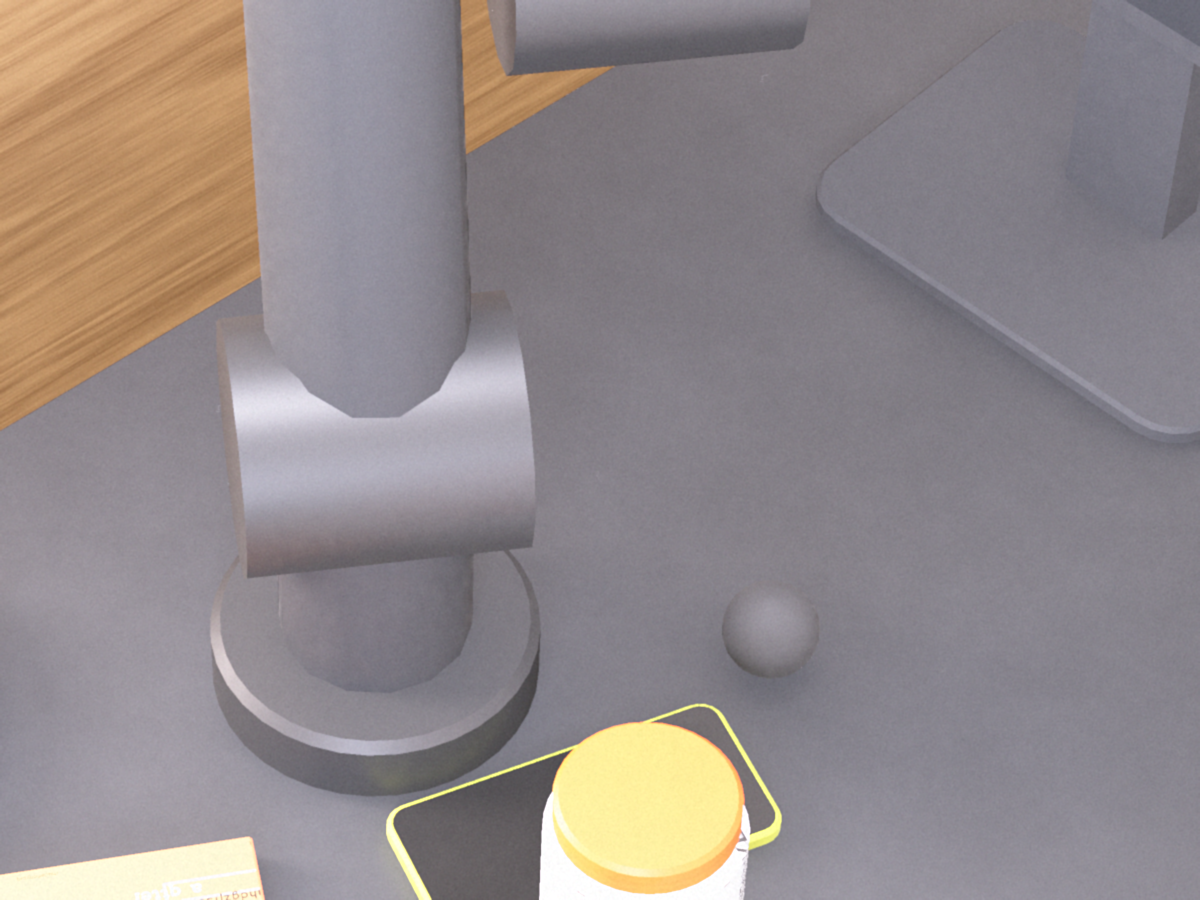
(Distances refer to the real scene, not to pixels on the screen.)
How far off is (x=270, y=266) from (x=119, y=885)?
0.259 metres

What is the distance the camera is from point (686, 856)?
1.615 m

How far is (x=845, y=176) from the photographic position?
2.017 meters

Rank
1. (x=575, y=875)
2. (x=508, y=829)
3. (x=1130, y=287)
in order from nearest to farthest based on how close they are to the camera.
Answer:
(x=575, y=875) → (x=508, y=829) → (x=1130, y=287)

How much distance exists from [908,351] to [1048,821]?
255 mm

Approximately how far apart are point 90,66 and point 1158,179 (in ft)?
1.848

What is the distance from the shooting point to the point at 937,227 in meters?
1.998

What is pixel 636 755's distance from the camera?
5.393ft

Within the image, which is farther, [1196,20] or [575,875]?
[1196,20]

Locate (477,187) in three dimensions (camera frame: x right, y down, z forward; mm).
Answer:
(-55, -117, 2019)

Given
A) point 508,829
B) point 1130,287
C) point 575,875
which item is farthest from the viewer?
point 1130,287

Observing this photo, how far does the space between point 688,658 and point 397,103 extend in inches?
13.20

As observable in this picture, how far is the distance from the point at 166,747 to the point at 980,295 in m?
0.420

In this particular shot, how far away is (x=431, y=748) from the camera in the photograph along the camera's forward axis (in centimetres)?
177.5

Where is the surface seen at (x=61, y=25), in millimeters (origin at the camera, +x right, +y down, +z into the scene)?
(-262, -206, 2198)

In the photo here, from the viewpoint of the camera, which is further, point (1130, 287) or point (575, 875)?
point (1130, 287)

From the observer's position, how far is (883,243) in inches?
78.36

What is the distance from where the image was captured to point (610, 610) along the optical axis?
1863 mm

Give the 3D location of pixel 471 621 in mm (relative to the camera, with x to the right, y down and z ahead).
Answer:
(-51, 69, 1808)

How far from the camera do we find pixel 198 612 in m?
1.855

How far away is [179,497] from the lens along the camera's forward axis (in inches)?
74.61

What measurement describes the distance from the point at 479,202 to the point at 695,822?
0.467 meters

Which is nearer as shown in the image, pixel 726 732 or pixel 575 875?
pixel 575 875
